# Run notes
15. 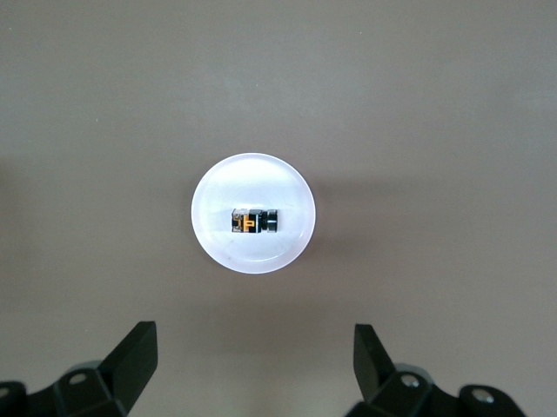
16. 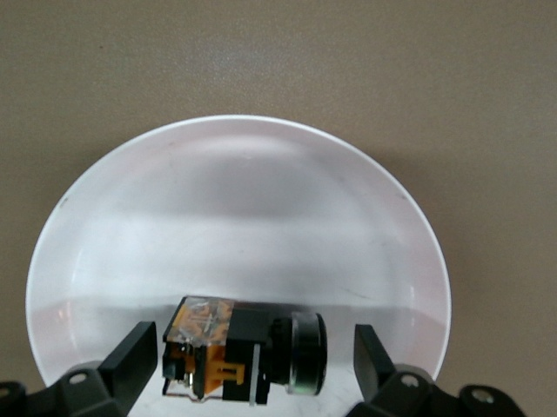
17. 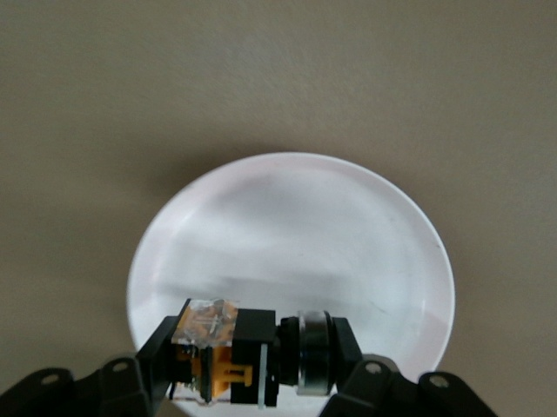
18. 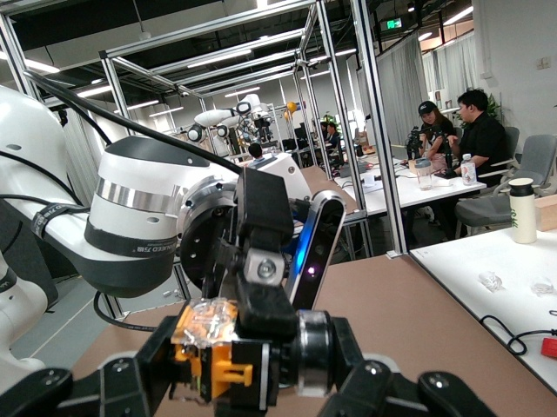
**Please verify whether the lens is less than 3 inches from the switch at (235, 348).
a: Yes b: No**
b

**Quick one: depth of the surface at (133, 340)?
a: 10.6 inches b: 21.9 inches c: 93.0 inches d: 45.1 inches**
d

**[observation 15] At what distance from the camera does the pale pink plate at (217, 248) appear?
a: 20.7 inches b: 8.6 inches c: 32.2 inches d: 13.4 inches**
a

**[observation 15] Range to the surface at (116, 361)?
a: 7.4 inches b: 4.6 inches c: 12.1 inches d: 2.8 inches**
b

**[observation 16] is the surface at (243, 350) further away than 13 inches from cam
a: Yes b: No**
b

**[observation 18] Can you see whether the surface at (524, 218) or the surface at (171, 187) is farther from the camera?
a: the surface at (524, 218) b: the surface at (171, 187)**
a

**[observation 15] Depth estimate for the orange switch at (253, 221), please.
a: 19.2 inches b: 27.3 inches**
a

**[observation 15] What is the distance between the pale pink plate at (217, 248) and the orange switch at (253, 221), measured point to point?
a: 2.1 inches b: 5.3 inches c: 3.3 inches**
c

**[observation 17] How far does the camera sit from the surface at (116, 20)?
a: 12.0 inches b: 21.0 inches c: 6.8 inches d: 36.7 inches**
c

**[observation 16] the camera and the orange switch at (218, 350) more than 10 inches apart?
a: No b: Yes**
a

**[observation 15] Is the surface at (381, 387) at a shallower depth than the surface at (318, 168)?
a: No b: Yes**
b

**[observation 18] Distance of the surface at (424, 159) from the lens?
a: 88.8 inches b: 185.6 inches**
a

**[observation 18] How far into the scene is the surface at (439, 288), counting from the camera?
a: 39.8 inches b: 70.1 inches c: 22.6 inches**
a

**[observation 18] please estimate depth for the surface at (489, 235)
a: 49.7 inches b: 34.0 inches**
a

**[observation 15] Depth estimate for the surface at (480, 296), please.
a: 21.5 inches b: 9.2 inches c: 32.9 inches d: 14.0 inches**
a

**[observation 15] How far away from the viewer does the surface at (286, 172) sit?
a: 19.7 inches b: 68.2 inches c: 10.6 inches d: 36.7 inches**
a

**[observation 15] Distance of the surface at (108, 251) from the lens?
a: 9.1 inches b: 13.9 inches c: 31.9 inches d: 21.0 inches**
d

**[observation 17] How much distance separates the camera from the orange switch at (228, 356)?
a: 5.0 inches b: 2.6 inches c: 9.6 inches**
a

